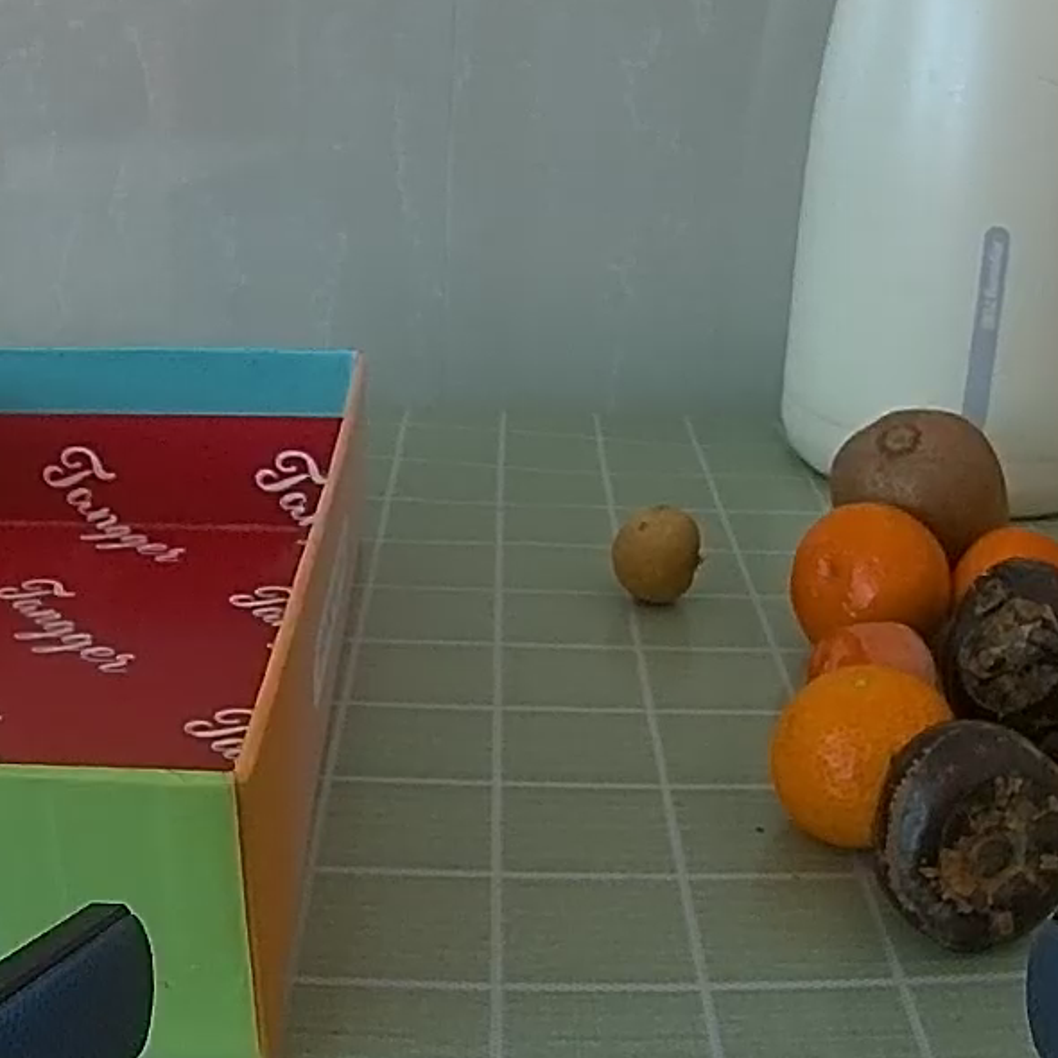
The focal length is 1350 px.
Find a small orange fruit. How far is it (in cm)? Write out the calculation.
Pixel: (840, 736)
Edges: (796, 824), (894, 669)
Size in pixels = sqrt((894 - 796)^2 + (824 - 669)^2) = 183 px
True size ≈ 3.7 cm
Distance = focal length * true size / size in pixels = 1350 * 3.7 / 183 = 27.3 cm
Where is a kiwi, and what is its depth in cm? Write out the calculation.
Pixel: (929, 461)
Edges: (853, 437), (1009, 514)
Size in pixels = sqrt((1009 - 853)^2 + (514 - 437)^2) = 174 px
True size ≈ 4.8 cm
Distance = focal length * true size / size in pixels = 1350 * 4.8 / 174 = 37.2 cm
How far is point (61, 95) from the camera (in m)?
0.499
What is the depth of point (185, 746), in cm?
28.7
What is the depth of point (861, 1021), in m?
0.223
